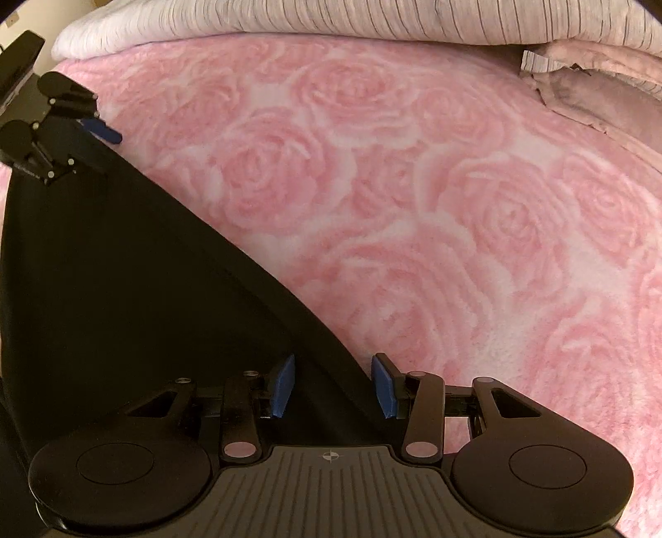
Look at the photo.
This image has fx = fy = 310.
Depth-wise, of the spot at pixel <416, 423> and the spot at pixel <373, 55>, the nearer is the spot at pixel <416, 423>.
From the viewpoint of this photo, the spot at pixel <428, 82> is 200 millimetres away.
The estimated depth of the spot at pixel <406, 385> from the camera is 95 millimetres.
